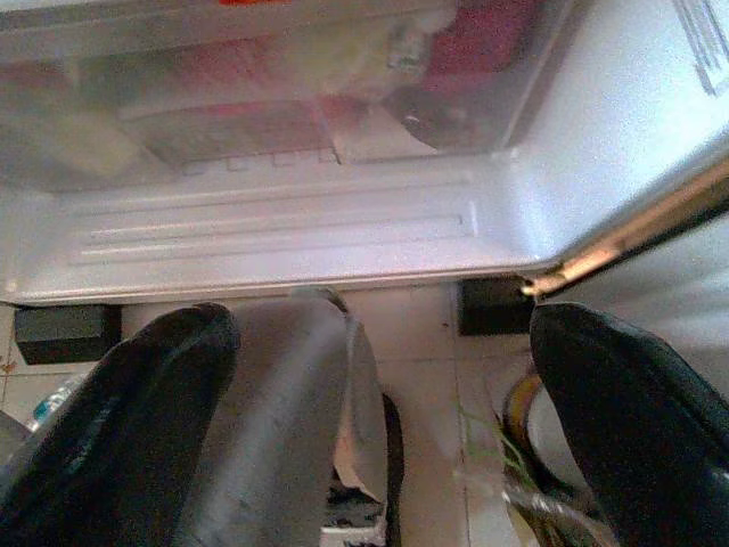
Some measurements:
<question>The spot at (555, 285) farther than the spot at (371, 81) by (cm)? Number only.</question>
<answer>9.8</answer>
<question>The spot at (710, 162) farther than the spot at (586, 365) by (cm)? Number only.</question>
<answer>15.3</answer>
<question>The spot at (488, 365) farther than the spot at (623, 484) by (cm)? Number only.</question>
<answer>47.4</answer>
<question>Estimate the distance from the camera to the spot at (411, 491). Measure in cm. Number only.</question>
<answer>54.1</answer>
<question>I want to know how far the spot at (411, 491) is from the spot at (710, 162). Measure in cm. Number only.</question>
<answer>45.5</answer>
